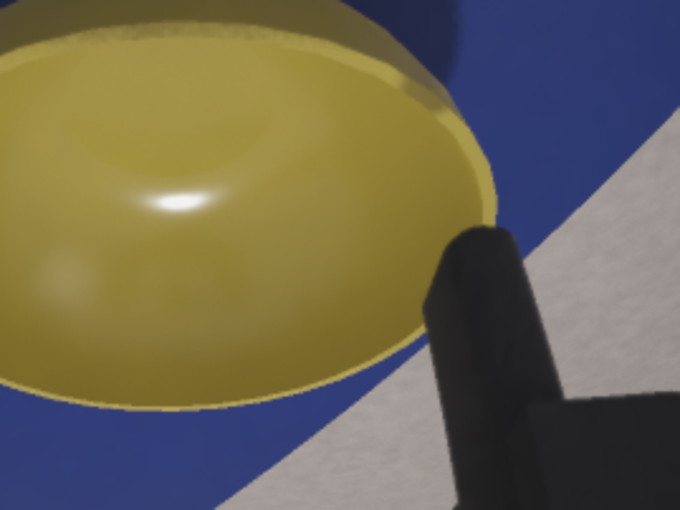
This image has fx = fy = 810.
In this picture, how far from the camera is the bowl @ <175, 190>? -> 22.4 cm
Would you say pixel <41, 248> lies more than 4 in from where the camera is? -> yes
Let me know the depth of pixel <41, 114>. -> 19.1 cm
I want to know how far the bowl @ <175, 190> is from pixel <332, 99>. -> 5.5 cm
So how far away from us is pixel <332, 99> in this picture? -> 20.0 cm
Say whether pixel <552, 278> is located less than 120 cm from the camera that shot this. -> no
